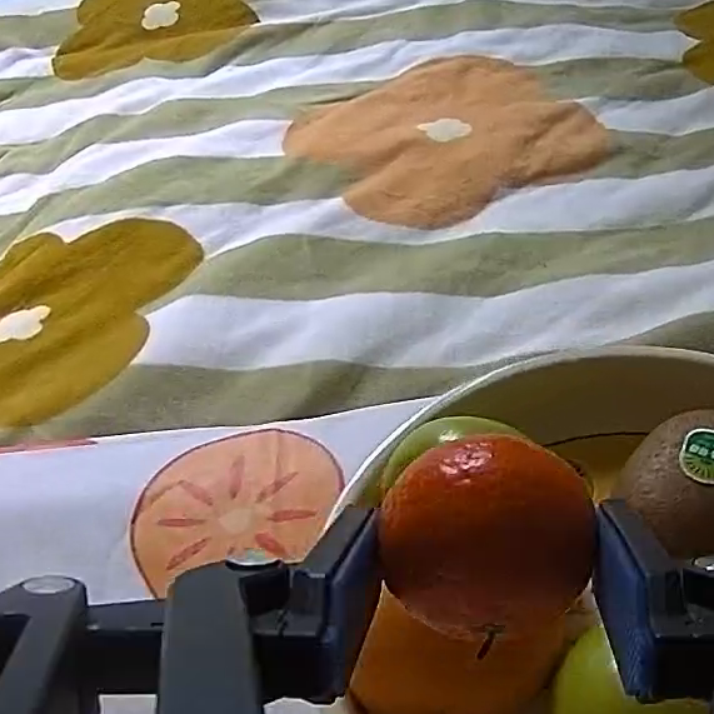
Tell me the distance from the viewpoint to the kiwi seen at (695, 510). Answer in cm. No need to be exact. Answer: 27 centimetres
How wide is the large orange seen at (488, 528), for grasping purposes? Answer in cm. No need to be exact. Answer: 3 centimetres
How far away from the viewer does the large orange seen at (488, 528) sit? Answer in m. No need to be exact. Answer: 0.13 metres
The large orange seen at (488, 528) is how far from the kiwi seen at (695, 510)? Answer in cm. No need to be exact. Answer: 16 centimetres
